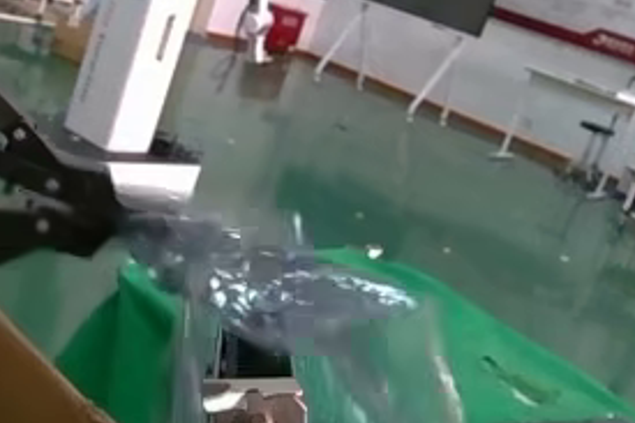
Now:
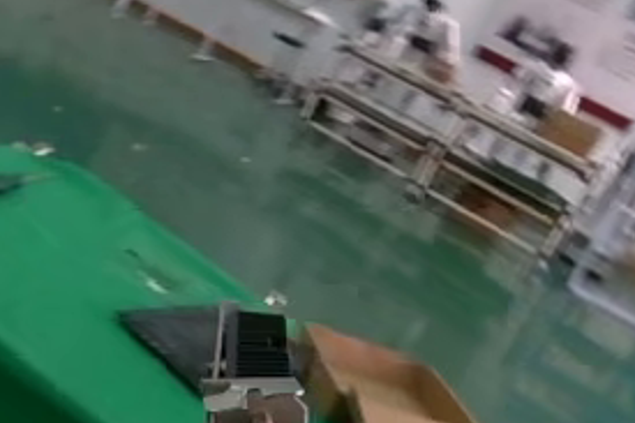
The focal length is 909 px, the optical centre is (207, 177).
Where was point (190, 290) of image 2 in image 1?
[563, 402]
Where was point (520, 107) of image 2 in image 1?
out of view
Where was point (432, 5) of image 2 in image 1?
out of view
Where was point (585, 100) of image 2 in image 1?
out of view
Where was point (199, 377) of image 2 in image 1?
out of view
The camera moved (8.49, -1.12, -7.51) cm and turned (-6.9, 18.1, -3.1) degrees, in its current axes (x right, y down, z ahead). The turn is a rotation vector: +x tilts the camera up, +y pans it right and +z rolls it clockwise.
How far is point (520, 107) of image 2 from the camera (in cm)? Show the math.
Same point in image 1: out of view, so can't triangulate
Depth ≈ 707.1 cm
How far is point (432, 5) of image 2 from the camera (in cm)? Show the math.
Same point in image 1: out of view, so can't triangulate
Depth ≈ 743.0 cm
